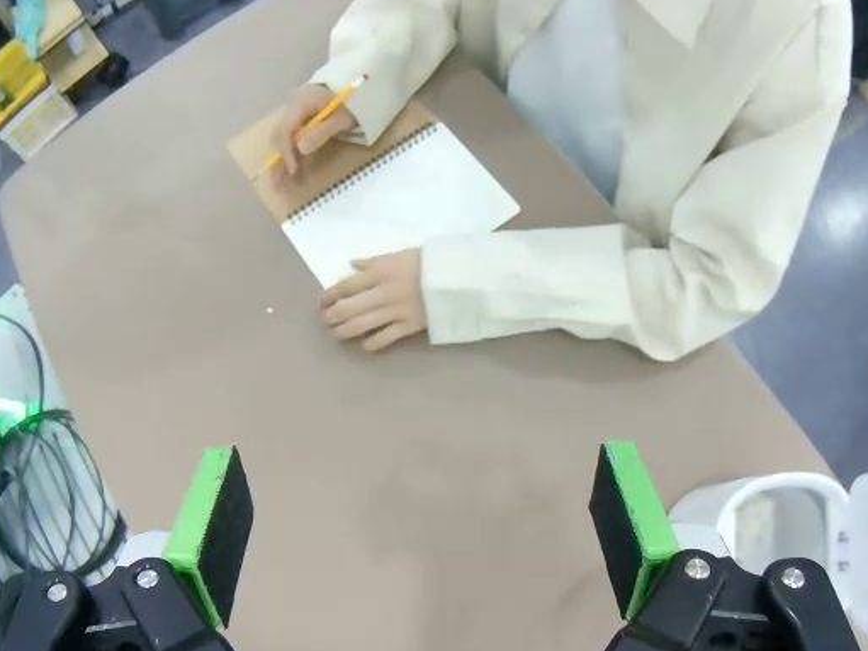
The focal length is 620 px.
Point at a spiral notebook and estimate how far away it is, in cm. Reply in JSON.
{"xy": [389, 196], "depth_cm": 63.1}
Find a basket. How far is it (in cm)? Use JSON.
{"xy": [11, 73], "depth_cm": 159.1}
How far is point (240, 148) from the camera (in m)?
0.652
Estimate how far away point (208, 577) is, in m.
0.097
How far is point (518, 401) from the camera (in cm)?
56.7
